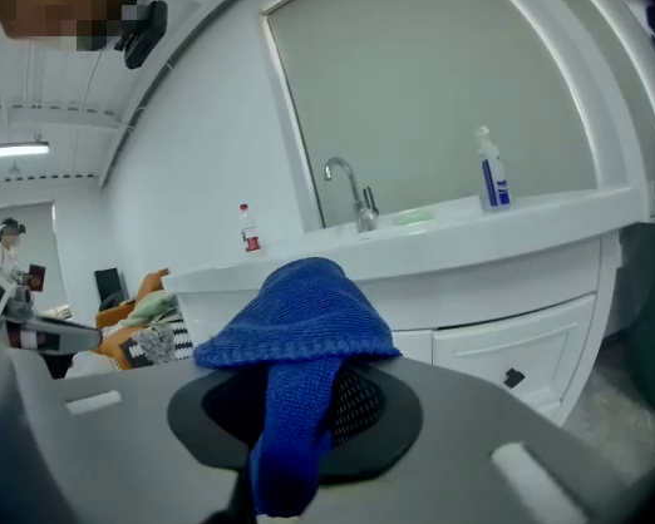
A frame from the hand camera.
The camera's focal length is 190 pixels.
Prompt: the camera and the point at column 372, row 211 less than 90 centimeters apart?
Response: Yes

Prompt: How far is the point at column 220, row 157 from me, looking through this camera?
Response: Close to 89.2 centimeters.

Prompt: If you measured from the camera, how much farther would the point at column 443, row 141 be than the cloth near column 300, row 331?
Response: Close to 59.9 centimeters.

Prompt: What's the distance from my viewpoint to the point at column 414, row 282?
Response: It's roughly 25.3 centimeters from the lens.

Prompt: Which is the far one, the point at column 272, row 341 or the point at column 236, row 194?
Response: The point at column 236, row 194, by depth.

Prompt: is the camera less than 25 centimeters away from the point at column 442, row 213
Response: No

